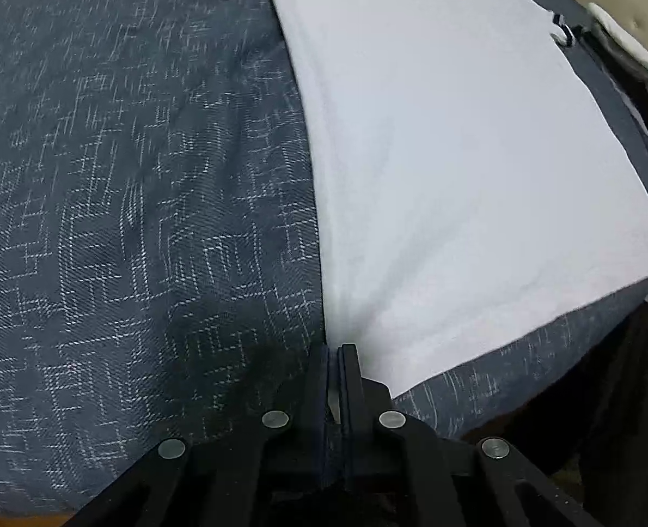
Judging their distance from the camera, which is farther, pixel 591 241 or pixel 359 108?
pixel 591 241

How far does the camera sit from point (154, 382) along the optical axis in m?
0.109

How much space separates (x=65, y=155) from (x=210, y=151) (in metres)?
0.075

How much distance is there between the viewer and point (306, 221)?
0.146m

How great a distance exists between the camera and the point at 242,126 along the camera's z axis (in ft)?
0.489

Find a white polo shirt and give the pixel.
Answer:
(444, 120)

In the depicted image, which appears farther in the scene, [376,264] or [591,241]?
[591,241]

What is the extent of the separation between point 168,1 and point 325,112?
164 millimetres

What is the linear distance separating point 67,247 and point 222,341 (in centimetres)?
7.9

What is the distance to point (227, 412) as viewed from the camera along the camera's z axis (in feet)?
0.377

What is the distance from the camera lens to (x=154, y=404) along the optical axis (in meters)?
0.107

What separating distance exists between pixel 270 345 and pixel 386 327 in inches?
2.03

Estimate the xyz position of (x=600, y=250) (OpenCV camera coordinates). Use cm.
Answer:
(24.4, -1.1, 22.2)

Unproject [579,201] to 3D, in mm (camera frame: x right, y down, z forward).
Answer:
(223, -54, 227)

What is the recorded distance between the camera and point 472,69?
231 mm

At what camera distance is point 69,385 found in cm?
9.7

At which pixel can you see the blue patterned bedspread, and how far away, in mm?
(84, 197), 118 mm

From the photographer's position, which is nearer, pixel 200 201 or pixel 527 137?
pixel 200 201

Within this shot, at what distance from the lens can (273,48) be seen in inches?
6.80
